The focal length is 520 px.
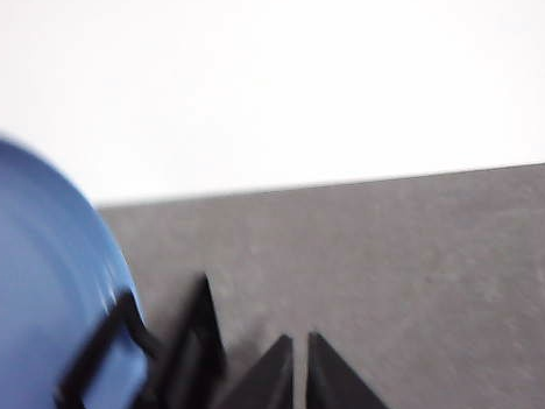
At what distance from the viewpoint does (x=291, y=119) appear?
715mm

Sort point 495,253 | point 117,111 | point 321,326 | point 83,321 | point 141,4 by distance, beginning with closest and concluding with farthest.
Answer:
point 83,321 < point 321,326 < point 495,253 < point 141,4 < point 117,111

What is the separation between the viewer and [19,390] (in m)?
0.299

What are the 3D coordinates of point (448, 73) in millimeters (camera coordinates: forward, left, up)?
(672, -226, 167)

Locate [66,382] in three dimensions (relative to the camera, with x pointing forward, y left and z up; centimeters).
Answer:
(27.6, 10.6, -9.3)

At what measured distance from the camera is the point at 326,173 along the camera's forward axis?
740 millimetres

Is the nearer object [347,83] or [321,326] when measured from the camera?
[321,326]

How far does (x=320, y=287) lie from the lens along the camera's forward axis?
1.573 feet

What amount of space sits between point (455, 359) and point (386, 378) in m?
0.052

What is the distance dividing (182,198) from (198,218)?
93 mm

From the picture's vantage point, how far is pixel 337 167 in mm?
735

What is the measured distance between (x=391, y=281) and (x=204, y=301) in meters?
0.192

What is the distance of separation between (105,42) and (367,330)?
0.517m

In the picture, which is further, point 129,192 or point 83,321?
point 129,192

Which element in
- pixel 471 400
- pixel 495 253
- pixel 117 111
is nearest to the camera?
pixel 471 400

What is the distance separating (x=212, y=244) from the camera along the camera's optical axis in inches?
23.89

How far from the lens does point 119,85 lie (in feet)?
2.370

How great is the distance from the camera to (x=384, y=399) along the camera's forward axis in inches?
13.13

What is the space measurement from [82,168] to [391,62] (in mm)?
456

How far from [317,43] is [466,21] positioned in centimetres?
18.4

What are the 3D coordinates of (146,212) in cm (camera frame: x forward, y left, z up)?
(73.7, 17.5, -1.2)

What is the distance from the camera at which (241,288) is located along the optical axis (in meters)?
0.499

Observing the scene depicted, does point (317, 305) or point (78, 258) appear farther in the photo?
point (317, 305)
